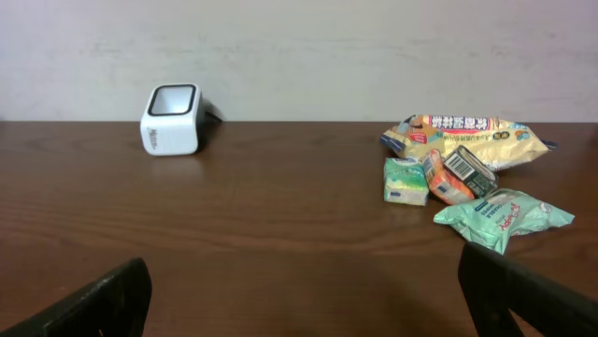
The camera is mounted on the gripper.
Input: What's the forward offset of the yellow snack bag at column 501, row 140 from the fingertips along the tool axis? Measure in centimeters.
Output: approximately 31.4 cm
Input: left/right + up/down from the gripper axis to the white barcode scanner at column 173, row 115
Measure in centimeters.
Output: 19.7 cm left; 5.3 cm down
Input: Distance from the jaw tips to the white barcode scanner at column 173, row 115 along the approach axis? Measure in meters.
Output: approximately 0.396 m
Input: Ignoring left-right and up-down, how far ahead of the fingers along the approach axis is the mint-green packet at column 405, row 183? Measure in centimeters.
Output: approximately 26.7 cm
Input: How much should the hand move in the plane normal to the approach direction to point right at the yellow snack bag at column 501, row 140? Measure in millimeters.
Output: 274 mm right; 65 mm down
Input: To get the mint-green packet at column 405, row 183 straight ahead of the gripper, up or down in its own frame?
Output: down
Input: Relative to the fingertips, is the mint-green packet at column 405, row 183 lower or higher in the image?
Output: higher
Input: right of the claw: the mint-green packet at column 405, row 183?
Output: yes
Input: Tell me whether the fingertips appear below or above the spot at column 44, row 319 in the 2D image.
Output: above
